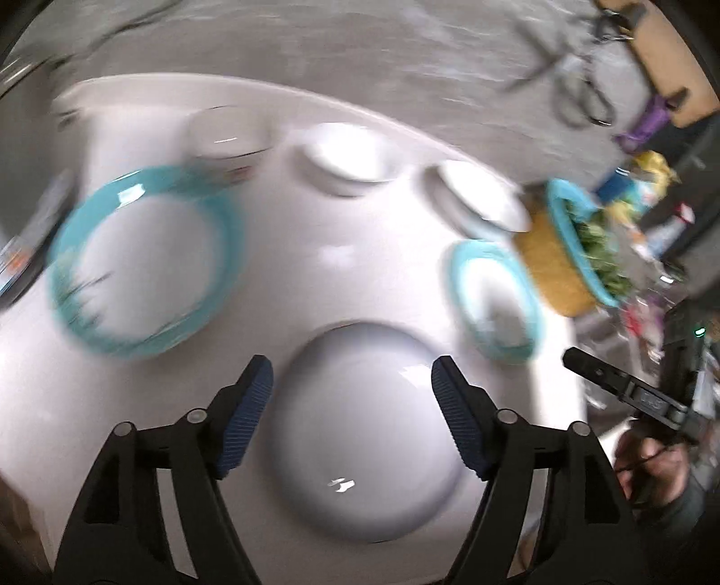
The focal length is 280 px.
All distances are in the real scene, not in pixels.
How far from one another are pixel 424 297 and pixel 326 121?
0.320 metres

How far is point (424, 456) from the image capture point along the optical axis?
0.223 m

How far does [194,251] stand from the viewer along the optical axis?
0.228m

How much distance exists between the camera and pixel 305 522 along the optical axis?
16.5 cm

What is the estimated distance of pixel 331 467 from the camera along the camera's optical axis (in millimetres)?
195

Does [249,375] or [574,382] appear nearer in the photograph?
[249,375]

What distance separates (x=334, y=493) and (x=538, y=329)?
14.43 inches

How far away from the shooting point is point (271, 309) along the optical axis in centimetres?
23.6

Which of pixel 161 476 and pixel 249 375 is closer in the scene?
pixel 249 375

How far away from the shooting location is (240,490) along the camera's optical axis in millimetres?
163

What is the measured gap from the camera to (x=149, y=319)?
18.9 cm

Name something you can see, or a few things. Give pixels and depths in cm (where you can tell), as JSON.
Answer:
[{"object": "large teal-rimmed plate", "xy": [144, 261], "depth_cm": 20.5}, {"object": "round white table", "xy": [342, 252], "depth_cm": 28.7}, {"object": "glass bowl", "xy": [225, 135]}, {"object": "small teal-rimmed plate", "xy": [500, 297], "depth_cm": 35.3}, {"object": "white plate", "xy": [365, 432], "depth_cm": 21.7}]

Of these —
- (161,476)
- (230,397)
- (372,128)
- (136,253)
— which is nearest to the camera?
(230,397)

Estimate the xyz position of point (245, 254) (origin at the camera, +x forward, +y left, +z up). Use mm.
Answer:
(247, 102, 36)

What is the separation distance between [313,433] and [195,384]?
10.3 centimetres

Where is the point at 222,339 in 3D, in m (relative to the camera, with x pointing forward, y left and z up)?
(0.210, 0.108, -0.039)

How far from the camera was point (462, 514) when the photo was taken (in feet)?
0.665

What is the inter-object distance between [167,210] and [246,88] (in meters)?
0.291
